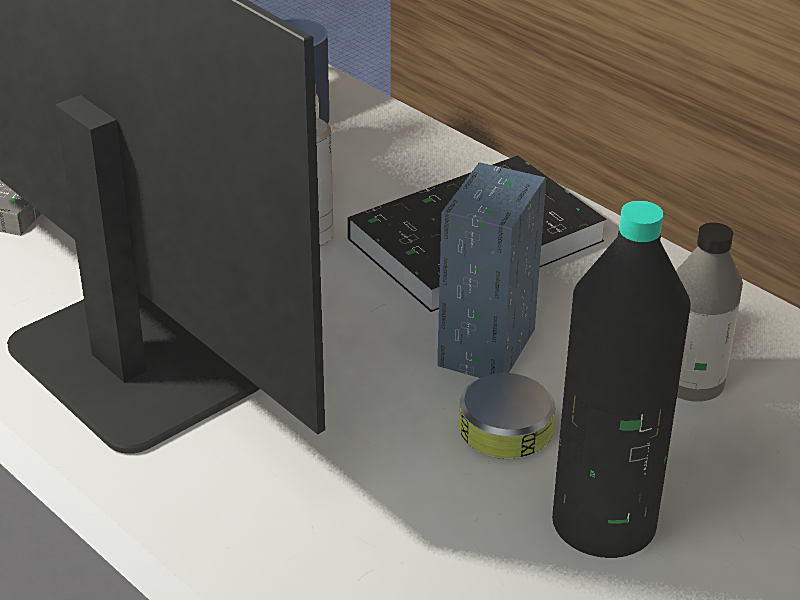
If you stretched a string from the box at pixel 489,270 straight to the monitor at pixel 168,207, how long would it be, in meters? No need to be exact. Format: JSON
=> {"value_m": 0.3}
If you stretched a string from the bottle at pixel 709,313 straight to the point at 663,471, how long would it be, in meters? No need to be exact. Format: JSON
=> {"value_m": 0.2}
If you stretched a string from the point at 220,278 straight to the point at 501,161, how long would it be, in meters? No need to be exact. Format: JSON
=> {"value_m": 0.5}
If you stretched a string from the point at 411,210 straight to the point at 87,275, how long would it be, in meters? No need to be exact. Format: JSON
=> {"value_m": 0.4}
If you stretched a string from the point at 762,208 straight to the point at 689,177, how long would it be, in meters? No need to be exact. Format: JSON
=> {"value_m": 0.1}
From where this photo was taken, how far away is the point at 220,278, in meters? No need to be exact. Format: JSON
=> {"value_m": 1.2}
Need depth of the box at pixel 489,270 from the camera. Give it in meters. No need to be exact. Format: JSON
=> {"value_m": 1.3}
